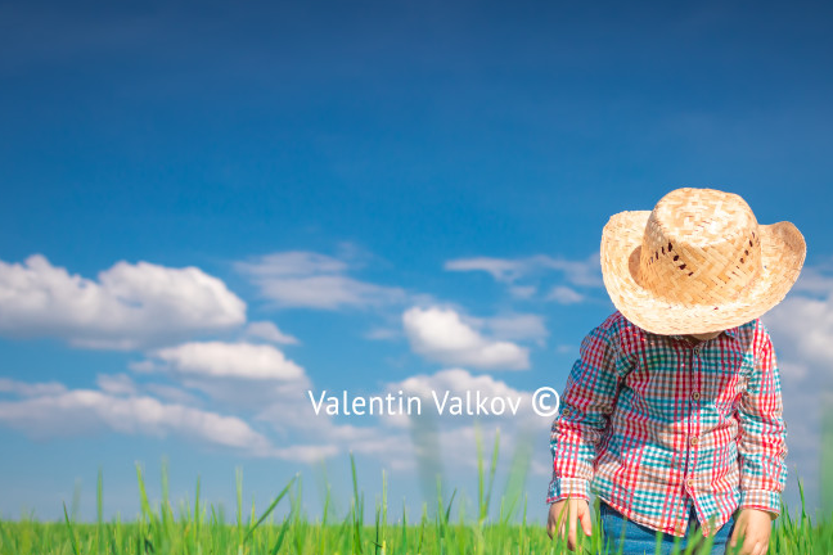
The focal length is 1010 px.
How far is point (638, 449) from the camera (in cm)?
166.7
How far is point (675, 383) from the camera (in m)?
1.634
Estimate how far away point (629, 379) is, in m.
1.695
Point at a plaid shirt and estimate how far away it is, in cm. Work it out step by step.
Position in the image: (672, 425)
Edges: (554, 422), (782, 428)
Apparent span = √((782 - 554)² + (428 - 422)²) = 228 px
Real span ≈ 37.3 cm
Depth = focal length · real span / apparent span = 1010 · 37.3 / 228 = 165.2 cm
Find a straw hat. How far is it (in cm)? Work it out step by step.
Position in the image: (698, 262)
Edges: (600, 266), (804, 258)
Apparent span = √((804 - 600)² + (266 - 258)²) = 204 px
Real span ≈ 31.3 cm
Depth = focal length · real span / apparent span = 1010 · 31.3 / 204 = 155.0 cm
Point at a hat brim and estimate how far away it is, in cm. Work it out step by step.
Position in the image: (696, 312)
Edges: (604, 281), (797, 276)
Apparent span = √((797 - 604)² + (281 - 276)²) = 193 px
Real span ≈ 30.1 cm
Depth = focal length · real span / apparent span = 1010 · 30.1 / 193 = 157.5 cm
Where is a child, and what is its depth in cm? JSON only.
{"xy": [683, 405], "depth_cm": 163.9}
